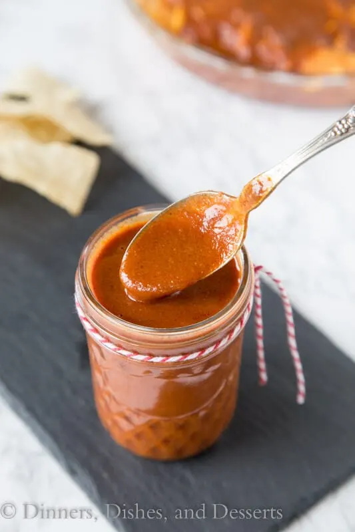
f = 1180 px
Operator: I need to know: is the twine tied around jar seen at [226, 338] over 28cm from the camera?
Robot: yes
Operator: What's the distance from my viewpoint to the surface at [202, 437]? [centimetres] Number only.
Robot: 51
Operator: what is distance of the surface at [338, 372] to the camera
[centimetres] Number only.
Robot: 55
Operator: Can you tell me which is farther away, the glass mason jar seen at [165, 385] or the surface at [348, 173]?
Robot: surface at [348, 173]
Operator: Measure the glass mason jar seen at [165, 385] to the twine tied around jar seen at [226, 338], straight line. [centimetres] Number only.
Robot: 3
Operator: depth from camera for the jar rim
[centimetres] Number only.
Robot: 45
